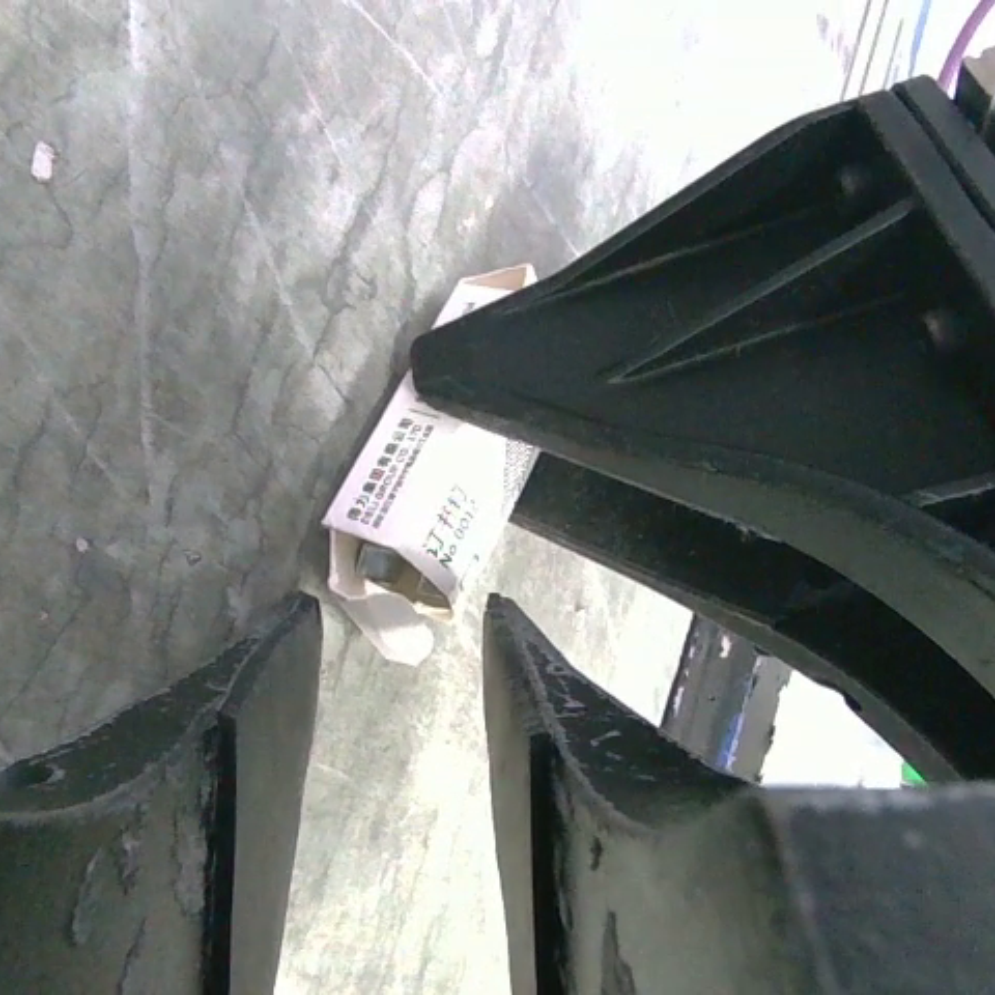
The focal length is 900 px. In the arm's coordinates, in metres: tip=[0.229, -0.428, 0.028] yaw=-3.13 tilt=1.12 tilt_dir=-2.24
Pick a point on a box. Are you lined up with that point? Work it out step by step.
Box: at (419, 508)
Where the gripper would land if lowered straight down: (396, 608)
Offset right in the picture ≈ 0.004 m
Offset up in the picture ≈ 0.017 m
Picture right, in the arm's axes = (cos(yaw), sin(yaw)) = (cos(-3.13), sin(-3.13)) = (-1.000, -0.012)
Picture up, in the arm's axes = (-sin(yaw), cos(yaw)) = (0.012, -1.000)
Move = offset right × picture right + offset up × picture up = 0.004 × (-1.000, -0.012) + 0.017 × (0.012, -1.000) = (-0.004, -0.017) m
Goal = tip + move = (0.229, -0.428) + (-0.004, -0.017) = (0.225, -0.445) m
Distance to move = √((-0.004)² + (-0.017)²) = 0.017 m
Lined up (within 0.02 m)? 0.017 < 0.02, so yes
